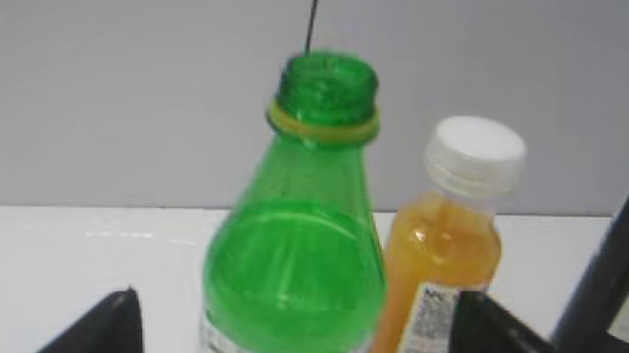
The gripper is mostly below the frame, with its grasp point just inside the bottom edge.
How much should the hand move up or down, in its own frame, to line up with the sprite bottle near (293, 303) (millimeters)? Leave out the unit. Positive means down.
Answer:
23
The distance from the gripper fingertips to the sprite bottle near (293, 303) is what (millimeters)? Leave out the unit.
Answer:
53
